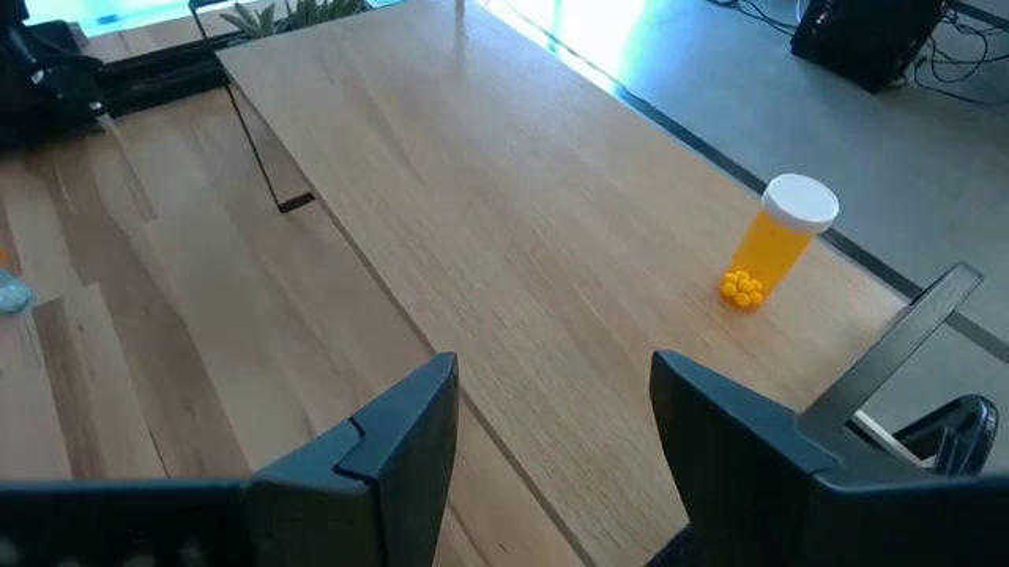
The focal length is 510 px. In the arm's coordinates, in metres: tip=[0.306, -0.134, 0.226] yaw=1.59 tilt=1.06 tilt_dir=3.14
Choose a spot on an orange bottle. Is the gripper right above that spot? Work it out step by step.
Orange bottle: pixel (776, 241)
Where the gripper would land: (536, 503)
Gap right in the picture: about 0.095 m
Gap up in the picture: about 0.087 m
Picture right, in the arm's axes = (cos(yaw), sin(yaw)) = (cos(1.59), sin(1.59)) = (-0.019, 1.000)
Picture up, in the arm's axes = (-sin(yaw), cos(yaw)) = (-1.000, -0.019)
Move = gap right * picture right + gap up * picture up = 0.095 * (-0.019, 1.000) + 0.087 * (-1.000, -0.019) = (-0.089, 0.093) m
New position = tip + move = (0.306, -0.134) + (-0.089, 0.093) = (0.217, -0.041) m
Distance to move = sqrt((-0.089)^2 + 0.093^2) = 0.129 m
Lined up (within 0.02 m)? 0.129 >= 0.02, so no
